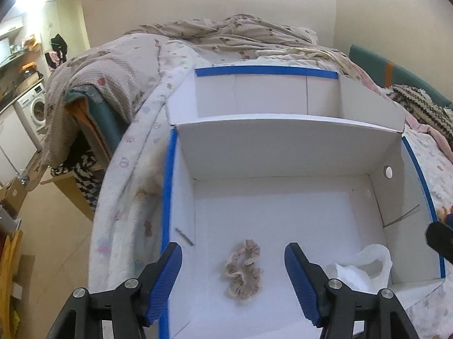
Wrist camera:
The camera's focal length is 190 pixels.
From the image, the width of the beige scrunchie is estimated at 5.0cm.
